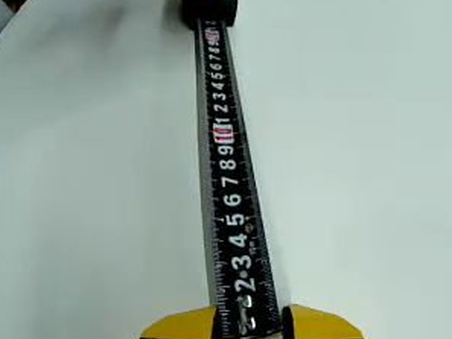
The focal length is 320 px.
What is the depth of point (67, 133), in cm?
18.4
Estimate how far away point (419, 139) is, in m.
0.185
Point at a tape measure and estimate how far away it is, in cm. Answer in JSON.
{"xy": [247, 307], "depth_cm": 11.1}
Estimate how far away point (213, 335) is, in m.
0.085
